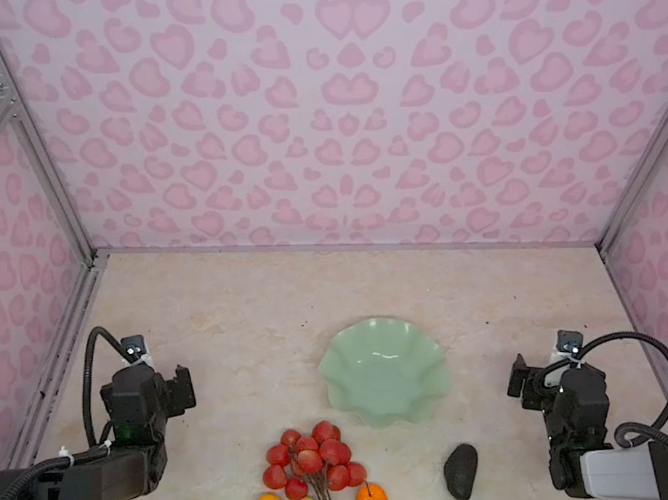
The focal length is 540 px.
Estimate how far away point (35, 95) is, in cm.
98.1
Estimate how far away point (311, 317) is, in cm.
111.8
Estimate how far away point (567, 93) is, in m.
0.995
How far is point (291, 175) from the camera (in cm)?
112.8
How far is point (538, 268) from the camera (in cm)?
120.7
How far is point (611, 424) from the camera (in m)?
0.958
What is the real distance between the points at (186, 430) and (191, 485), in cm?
10.1
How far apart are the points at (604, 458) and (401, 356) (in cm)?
42.5
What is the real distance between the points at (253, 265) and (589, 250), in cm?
76.8
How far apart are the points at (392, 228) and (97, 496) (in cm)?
89.7
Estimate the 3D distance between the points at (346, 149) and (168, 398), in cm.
58.2
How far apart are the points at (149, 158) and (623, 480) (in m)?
0.959
